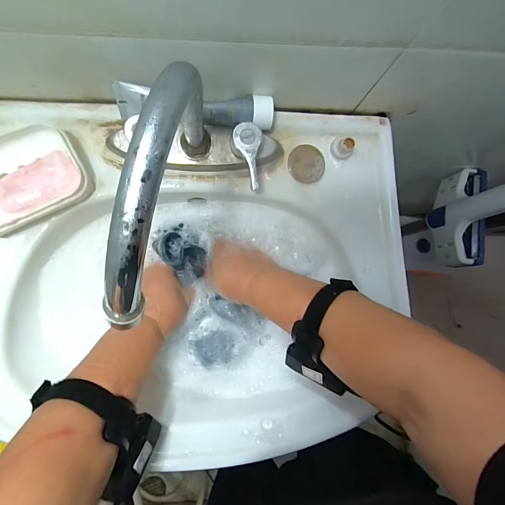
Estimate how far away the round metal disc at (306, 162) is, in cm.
40.2
